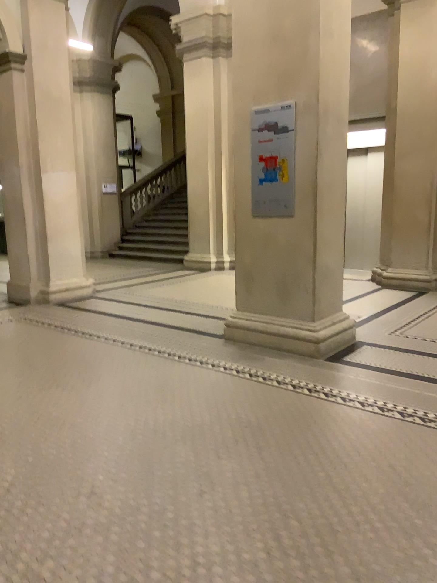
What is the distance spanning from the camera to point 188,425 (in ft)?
9.48

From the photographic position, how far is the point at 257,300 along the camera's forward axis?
4.42m

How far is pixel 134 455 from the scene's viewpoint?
2561mm

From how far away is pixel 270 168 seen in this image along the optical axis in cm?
414

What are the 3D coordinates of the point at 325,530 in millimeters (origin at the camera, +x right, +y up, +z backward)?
(432, -981, -1938)

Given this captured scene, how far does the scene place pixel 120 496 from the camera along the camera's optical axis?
7.23 ft

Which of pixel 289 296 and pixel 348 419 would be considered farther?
pixel 289 296

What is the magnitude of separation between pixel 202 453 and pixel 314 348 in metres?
1.84

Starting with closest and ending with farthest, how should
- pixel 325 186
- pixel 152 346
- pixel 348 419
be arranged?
pixel 348 419 → pixel 325 186 → pixel 152 346

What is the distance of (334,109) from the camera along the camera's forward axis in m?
4.00

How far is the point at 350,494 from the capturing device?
7.13ft

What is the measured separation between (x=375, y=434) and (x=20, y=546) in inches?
73.2

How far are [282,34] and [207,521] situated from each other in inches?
140

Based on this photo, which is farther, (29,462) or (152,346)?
(152,346)

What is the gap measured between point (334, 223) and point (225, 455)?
7.62 feet

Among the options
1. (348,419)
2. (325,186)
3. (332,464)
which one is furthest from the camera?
(325,186)

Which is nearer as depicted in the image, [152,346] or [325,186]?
[325,186]

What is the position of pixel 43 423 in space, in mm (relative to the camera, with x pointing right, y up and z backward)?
(-1075, -854, -2990)

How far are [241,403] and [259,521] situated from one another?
1.22 meters

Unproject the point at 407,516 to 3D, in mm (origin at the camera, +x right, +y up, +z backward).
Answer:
(789, -963, -2014)

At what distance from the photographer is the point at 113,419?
118 inches

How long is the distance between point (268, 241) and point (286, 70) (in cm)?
139

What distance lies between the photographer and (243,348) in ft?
14.3
